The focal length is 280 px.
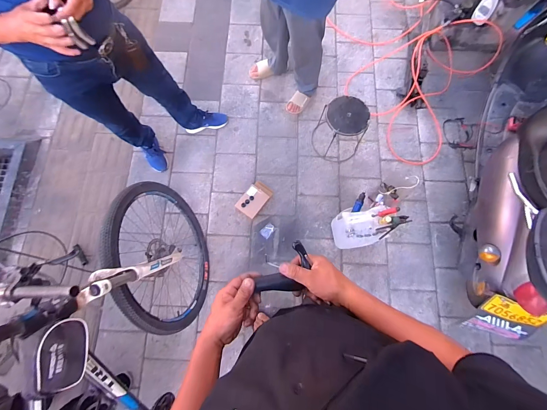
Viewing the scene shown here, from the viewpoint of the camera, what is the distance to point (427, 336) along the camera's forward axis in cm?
45.1

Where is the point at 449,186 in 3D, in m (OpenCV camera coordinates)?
(1.007, -0.106, 1.618)

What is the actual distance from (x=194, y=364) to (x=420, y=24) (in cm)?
222.1

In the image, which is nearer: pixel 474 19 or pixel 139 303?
pixel 139 303

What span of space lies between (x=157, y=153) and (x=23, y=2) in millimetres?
950

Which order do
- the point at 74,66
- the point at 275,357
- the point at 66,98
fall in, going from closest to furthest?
1. the point at 275,357
2. the point at 74,66
3. the point at 66,98

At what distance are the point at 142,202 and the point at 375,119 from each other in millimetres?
1425

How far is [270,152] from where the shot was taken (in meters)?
1.700

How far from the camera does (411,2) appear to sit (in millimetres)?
2003

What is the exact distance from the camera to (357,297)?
0.515 m

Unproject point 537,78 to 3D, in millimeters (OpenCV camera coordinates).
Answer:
(1293, -621, 1387)

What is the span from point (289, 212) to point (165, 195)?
66.4 centimetres

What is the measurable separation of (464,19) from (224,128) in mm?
1600

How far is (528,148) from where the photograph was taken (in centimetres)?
104.9

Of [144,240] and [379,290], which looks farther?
[379,290]

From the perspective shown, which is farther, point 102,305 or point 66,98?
point 102,305

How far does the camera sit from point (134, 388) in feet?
4.327

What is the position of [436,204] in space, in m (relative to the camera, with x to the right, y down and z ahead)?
(0.916, -0.004, 1.592)

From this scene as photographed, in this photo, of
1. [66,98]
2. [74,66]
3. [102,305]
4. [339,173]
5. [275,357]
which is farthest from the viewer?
[339,173]

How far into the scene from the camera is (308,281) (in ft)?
1.764

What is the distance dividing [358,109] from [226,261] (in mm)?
1055

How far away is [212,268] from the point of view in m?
1.477

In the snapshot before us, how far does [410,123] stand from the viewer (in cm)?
173.1
